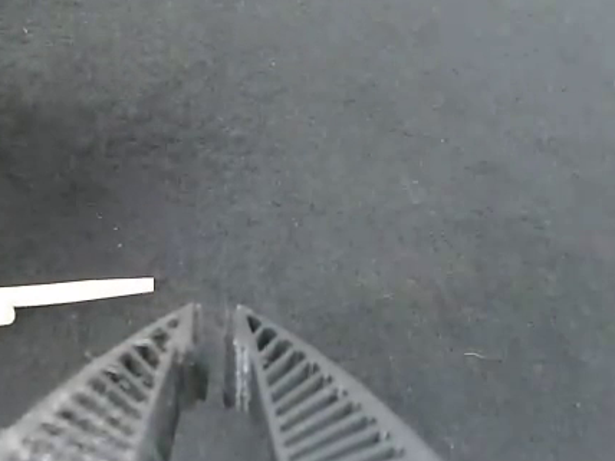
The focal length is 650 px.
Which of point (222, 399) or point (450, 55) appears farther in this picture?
point (450, 55)

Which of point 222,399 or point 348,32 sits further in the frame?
point 348,32

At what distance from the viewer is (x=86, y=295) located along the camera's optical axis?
0.184 m

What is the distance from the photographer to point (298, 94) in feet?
0.750

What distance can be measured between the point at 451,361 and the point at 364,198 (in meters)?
0.057

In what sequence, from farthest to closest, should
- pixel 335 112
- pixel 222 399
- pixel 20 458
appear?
pixel 335 112
pixel 222 399
pixel 20 458

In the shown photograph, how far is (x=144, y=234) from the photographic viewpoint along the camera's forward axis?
0.640 ft

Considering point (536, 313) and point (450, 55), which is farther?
point (450, 55)

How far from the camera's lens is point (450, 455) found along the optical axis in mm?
179

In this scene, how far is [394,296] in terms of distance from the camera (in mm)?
198

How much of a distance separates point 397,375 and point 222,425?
0.168 feet

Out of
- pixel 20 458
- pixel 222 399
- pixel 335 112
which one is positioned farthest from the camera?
pixel 335 112

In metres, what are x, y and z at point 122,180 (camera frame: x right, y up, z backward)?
(-0.059, 0.016, -0.203)

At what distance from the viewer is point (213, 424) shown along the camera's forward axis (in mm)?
172

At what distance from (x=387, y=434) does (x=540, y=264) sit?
124mm

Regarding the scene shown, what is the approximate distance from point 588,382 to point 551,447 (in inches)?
0.91

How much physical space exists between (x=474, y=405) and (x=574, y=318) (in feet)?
0.141

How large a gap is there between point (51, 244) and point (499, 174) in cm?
14.6

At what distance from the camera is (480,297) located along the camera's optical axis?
0.201 meters

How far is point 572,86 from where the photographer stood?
246mm

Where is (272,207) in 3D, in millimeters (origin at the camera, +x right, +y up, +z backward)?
(-11, 7, -206)

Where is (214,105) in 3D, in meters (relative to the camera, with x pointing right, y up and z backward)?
(-0.032, 0.043, -0.222)

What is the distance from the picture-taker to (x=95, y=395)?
10.8 cm
